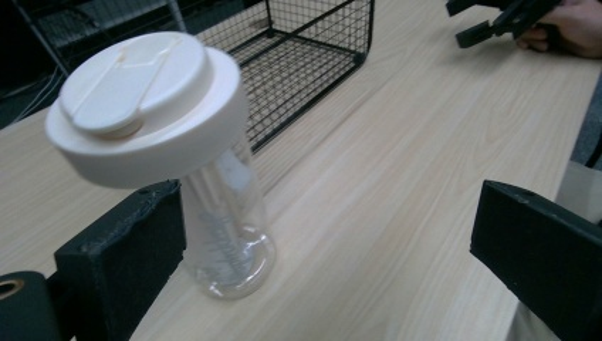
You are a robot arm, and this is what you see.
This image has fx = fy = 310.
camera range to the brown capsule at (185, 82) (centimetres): not visible
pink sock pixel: can't see any pink sock
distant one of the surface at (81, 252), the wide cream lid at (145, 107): wide cream lid at (145, 107)
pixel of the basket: (313, 49)
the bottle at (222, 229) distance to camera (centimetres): 17
